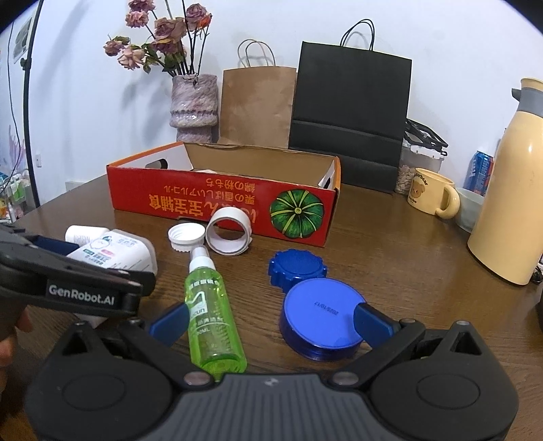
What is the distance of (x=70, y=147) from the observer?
877 millimetres

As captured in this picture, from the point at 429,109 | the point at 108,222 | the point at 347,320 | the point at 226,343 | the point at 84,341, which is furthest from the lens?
the point at 429,109

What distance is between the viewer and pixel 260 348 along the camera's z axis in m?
0.169

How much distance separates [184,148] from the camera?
50.0cm

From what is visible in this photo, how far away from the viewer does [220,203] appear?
295 millimetres

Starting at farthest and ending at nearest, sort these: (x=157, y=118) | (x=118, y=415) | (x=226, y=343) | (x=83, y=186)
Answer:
1. (x=157, y=118)
2. (x=83, y=186)
3. (x=226, y=343)
4. (x=118, y=415)

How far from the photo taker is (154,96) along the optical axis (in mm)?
682

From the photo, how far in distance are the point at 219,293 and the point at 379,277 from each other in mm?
172

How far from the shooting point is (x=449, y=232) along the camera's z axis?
1.253 feet

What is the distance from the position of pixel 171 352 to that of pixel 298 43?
2.405 feet

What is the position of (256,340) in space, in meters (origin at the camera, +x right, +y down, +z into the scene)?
(-0.012, 0.069, 0.174)

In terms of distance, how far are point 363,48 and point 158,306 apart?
71.6 centimetres

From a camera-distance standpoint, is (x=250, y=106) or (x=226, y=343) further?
(x=250, y=106)

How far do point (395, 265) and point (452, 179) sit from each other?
0.522m

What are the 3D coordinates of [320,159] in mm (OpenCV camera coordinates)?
(91, -163, 456)

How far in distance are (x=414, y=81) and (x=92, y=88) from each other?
1.190m

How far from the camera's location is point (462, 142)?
513 millimetres

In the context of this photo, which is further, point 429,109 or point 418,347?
point 429,109

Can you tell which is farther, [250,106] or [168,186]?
[250,106]

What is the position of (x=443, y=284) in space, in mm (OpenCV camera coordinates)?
(202, 47, 247)

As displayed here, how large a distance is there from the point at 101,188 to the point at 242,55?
1.696 feet

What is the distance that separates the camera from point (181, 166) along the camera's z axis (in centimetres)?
49.1

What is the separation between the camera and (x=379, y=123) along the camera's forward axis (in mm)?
473
